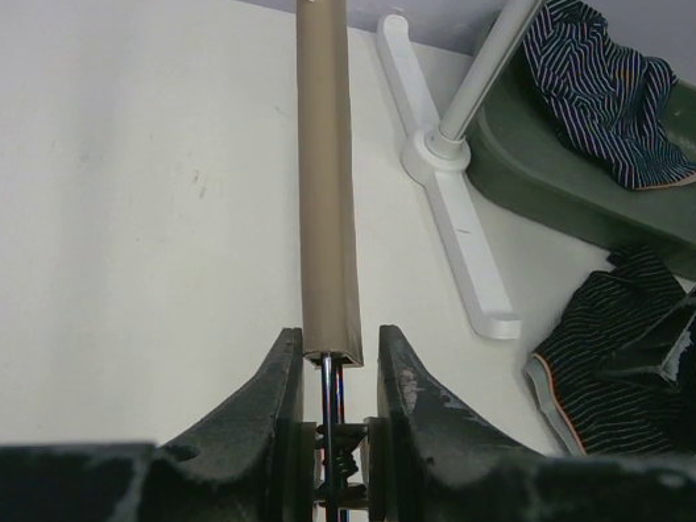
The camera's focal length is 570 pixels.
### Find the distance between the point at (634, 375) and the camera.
approx. 0.368 m

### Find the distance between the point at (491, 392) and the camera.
approx. 0.412 m

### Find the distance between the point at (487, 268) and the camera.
approx. 0.453 m

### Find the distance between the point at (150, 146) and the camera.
approx. 0.440 m

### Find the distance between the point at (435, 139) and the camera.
approx. 0.493 m

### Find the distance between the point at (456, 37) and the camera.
approx. 0.640 m

